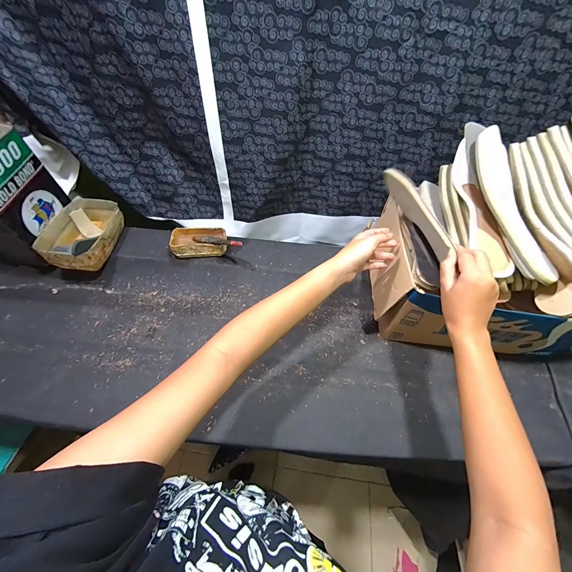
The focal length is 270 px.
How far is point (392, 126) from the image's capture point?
2.064ft

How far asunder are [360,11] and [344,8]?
29mm

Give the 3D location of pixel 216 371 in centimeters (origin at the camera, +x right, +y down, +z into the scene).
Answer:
(-8.0, 9.9, 31.3)

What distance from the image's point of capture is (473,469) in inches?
11.57

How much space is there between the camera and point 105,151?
68.7 centimetres

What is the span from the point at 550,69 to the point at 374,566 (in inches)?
58.82

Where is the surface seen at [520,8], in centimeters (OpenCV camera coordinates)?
(40.1, -47.6, 46.1)

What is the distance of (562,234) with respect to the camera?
0.39m

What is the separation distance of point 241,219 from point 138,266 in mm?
306

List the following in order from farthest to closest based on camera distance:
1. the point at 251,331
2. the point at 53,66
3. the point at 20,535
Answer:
the point at 53,66 > the point at 251,331 > the point at 20,535

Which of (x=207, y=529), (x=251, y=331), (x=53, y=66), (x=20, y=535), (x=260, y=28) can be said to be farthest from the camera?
(x=53, y=66)

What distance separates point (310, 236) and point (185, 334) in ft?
1.67

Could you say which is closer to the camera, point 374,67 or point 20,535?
point 20,535

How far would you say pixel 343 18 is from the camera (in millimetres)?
497

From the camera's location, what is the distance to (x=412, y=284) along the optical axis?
433 millimetres

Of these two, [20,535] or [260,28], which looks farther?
[260,28]

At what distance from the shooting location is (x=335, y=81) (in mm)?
573

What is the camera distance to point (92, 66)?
1.812 ft

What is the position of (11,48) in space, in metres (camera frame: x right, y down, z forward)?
(-0.546, -0.472, 0.535)

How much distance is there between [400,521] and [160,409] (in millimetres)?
1264

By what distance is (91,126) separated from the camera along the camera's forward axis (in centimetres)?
65.4

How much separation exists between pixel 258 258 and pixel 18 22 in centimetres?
65.7

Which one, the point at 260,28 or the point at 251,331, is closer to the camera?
the point at 251,331
